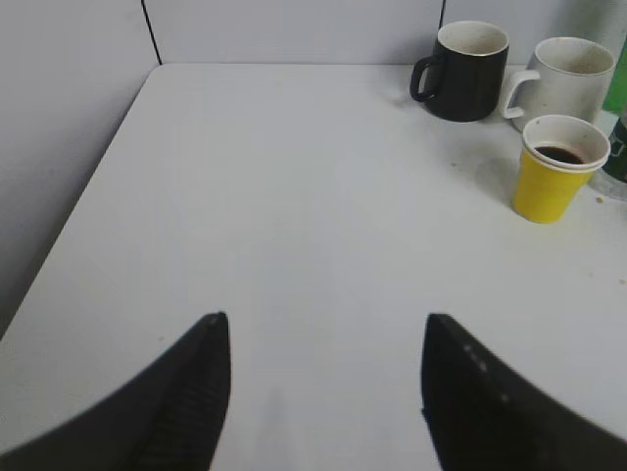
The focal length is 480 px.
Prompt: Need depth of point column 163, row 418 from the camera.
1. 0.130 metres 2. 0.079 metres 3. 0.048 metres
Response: 2.

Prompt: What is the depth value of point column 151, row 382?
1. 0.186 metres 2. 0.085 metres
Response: 2.

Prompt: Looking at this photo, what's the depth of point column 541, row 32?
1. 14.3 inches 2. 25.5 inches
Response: 2.

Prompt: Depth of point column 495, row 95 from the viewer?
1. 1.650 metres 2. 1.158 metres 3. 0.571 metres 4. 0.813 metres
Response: 3.

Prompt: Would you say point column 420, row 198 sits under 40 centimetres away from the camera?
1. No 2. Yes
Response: 1.

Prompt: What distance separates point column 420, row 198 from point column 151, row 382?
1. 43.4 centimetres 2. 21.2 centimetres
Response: 1.

